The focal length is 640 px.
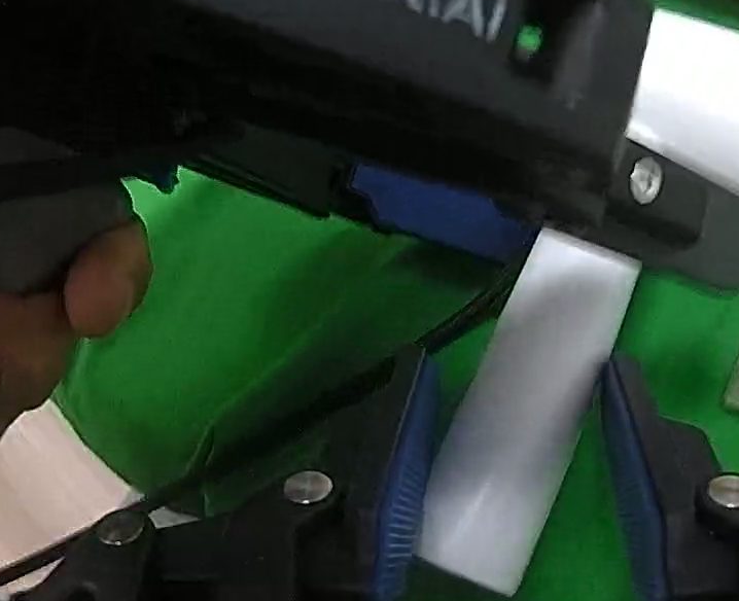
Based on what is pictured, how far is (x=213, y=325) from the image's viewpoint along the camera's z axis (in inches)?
7.89

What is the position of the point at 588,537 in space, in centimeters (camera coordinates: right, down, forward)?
(4.8, 5.8, 13.7)

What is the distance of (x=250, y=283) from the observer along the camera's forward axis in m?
0.203

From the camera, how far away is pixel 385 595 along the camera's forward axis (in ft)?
0.252

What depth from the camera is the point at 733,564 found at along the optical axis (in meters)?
0.066

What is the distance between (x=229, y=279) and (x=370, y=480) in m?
0.128

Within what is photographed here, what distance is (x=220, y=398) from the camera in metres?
0.187

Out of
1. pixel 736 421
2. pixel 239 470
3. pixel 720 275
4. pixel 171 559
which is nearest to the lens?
pixel 171 559

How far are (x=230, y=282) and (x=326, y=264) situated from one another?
0.113 feet

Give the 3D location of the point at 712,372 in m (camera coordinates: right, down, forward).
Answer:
(0.085, 0.021, 0.142)

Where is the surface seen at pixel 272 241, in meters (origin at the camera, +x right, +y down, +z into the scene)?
(-0.033, -0.019, 0.208)

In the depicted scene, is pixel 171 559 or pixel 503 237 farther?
pixel 503 237

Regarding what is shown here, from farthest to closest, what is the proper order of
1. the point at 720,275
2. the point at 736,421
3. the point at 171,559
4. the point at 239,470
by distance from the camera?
the point at 239,470 → the point at 736,421 → the point at 720,275 → the point at 171,559

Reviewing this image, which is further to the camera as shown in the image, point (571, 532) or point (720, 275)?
point (571, 532)

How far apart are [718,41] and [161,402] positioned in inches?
7.44

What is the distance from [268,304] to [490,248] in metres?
0.074

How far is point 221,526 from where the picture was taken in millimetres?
88

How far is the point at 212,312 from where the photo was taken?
203mm

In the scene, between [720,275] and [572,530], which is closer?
[720,275]

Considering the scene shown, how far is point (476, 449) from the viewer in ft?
0.384

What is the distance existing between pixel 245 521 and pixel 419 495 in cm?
3.7

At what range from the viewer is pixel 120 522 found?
0.269ft

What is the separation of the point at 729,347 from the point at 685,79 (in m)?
0.070
